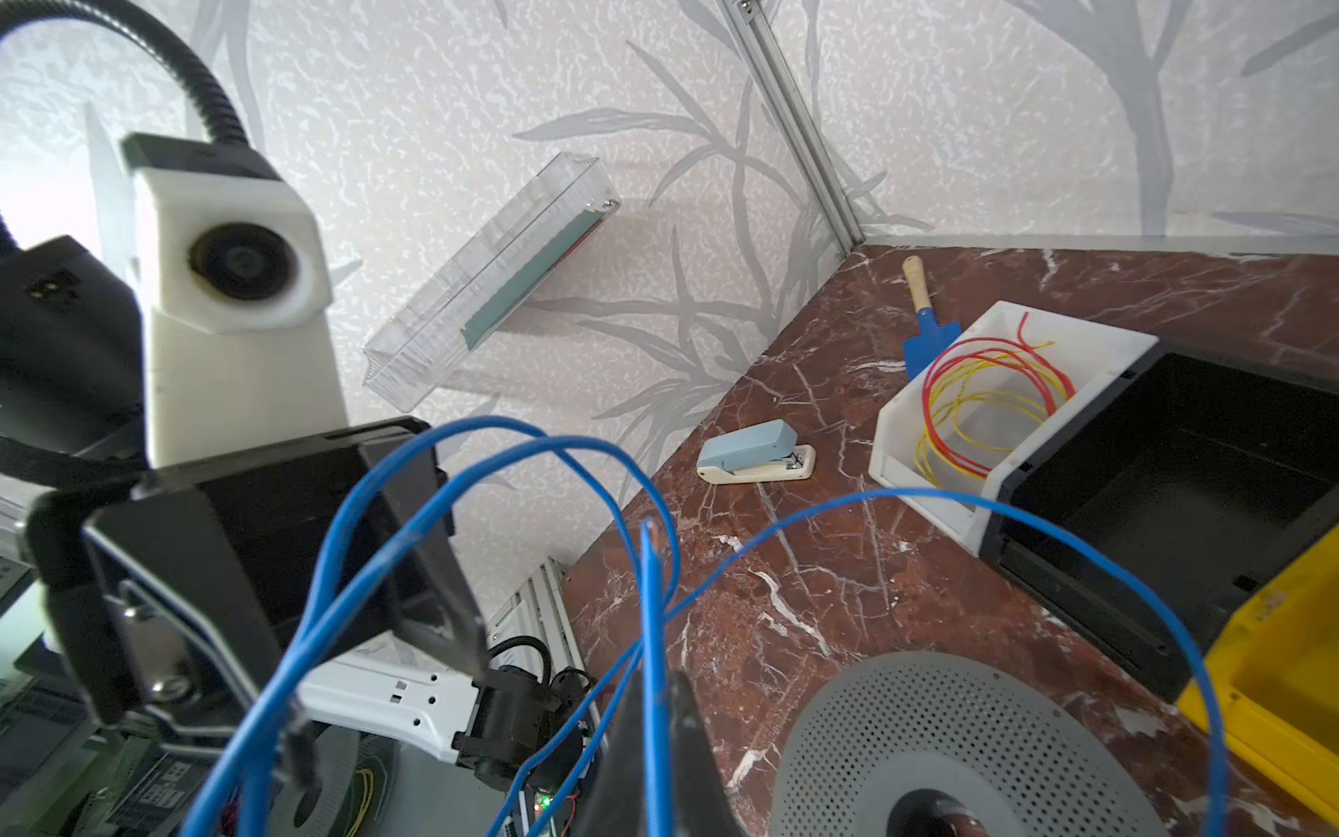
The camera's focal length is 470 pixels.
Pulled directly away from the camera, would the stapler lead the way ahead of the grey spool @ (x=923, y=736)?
yes
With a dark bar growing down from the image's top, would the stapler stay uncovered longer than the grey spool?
no
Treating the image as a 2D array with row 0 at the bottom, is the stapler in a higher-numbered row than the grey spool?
yes
